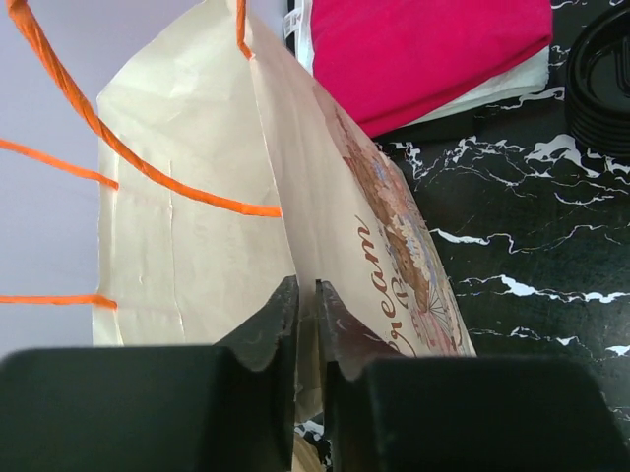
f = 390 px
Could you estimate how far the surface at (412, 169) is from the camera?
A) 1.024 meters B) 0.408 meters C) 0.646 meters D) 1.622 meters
B

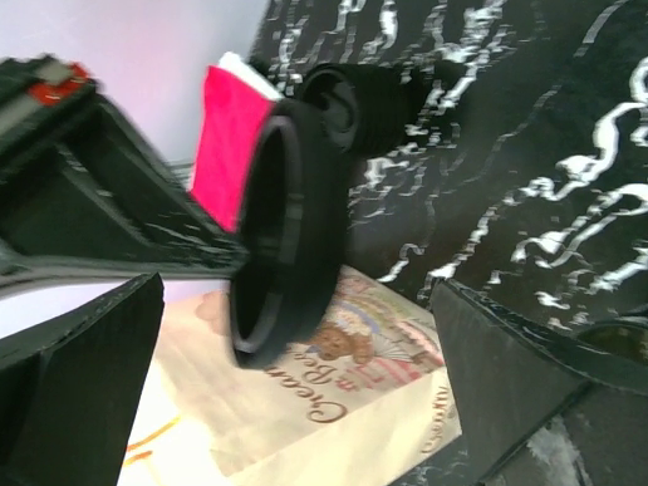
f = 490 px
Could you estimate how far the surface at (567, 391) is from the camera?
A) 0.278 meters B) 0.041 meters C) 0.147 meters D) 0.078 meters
D

